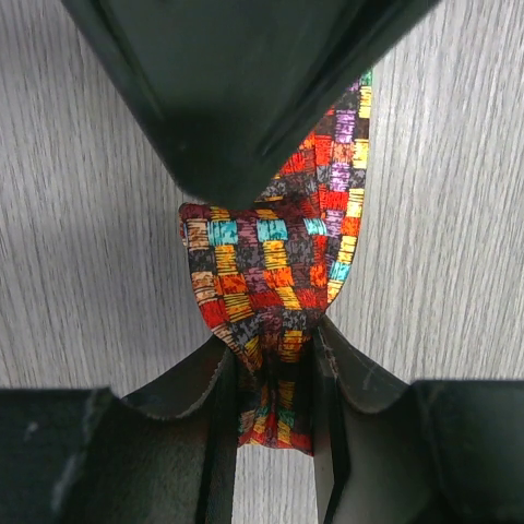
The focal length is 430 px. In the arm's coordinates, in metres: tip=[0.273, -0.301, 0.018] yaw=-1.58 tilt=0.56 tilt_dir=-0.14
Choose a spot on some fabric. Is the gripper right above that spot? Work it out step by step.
Fabric: pixel (270, 264)
Where the gripper would land: (279, 316)
Error right in the picture ≈ -0.005 m
Error up in the picture ≈ 0.028 m
Picture right, in the arm's axes = (cos(yaw), sin(yaw)) = (cos(-1.58), sin(-1.58)) = (-0.009, -1.000)
Picture up, in the arm's axes = (-sin(yaw), cos(yaw)) = (1.000, -0.009)
Move = error right · picture right + error up · picture up = -0.005 · (-0.009, -1.000) + 0.028 · (1.000, -0.009) = (0.028, 0.005) m
Target = tip + move = (0.273, -0.301) + (0.028, 0.005) = (0.301, -0.296) m
Length of the move = √(0.028² + 0.005²) = 0.028 m
Lined up (within 0.02 m)? 0.028 ≥ 0.02, so no
